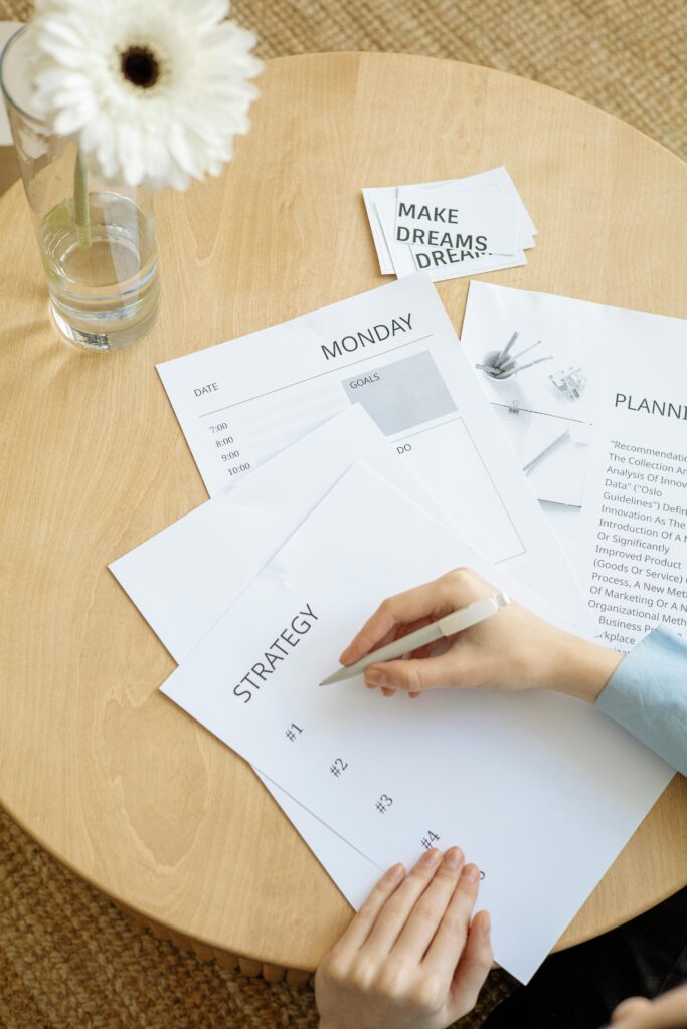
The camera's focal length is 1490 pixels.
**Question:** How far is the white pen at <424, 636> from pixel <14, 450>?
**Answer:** Straight line: 29.0 cm.

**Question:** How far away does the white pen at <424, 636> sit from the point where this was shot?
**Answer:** Somewhere near 87.4 cm.

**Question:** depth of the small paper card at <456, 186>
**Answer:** 104.1 cm or so.

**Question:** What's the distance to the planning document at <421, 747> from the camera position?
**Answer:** Its depth is about 89.6 cm.

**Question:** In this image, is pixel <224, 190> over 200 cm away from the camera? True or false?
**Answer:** False

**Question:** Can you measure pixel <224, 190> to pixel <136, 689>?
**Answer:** Approximately 35.4 cm.

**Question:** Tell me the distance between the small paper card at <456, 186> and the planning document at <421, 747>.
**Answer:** It's about 39.9 cm.

